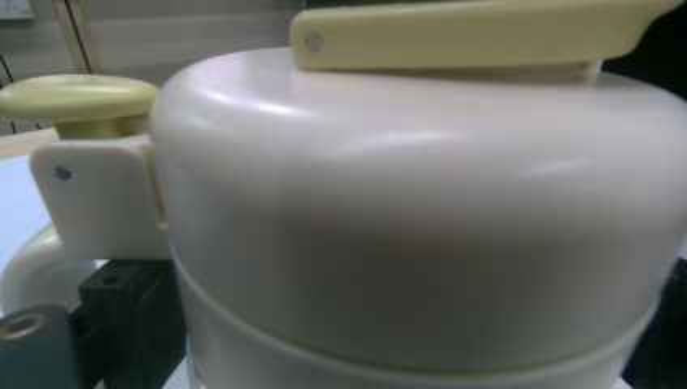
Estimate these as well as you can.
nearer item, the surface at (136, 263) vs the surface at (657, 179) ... The surface at (657, 179).
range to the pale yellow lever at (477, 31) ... 5.1 centimetres.
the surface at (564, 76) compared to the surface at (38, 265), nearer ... The surface at (564, 76).
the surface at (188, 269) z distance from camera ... 6.1 centimetres.
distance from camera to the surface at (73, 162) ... 6.3 centimetres.
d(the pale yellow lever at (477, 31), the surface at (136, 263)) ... 7.4 centimetres.
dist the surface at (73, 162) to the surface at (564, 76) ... 8.5 centimetres.
